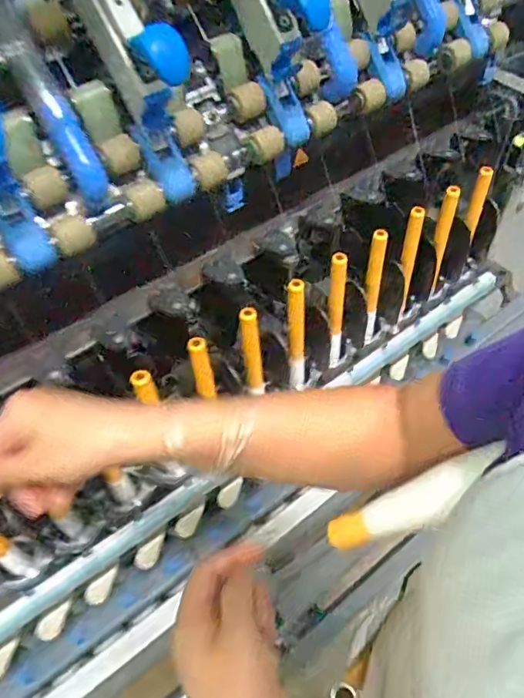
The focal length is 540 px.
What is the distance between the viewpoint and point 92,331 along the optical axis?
54.7 cm

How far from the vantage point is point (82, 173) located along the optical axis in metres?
0.45

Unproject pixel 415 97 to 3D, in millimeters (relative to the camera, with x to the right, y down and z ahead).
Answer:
(182, -298, 634)

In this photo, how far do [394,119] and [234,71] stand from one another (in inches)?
9.66

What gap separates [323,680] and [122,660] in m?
0.46

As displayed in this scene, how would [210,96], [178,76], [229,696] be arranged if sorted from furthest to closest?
[210,96] → [178,76] → [229,696]

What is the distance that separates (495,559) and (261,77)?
1.480ft

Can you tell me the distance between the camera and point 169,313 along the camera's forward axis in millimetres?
557

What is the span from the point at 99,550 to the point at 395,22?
2.189ft

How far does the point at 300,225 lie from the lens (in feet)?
2.15

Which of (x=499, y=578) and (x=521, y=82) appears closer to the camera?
(x=499, y=578)

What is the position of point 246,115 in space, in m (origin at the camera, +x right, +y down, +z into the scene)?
(-0.015, -0.228, 0.523)

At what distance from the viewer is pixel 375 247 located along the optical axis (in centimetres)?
69.2

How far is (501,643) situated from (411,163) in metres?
0.61

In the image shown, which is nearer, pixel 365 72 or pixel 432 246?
pixel 365 72

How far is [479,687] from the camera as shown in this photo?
22.9 cm

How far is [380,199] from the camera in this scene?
2.120ft

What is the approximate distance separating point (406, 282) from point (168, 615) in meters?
0.64

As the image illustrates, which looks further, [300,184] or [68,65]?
[300,184]

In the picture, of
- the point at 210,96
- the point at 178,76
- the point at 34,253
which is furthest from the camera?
the point at 210,96

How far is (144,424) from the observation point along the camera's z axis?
1.215 feet

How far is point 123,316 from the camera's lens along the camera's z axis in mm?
555

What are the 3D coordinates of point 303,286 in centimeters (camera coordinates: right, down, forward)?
(4.8, -7.3, 62.8)
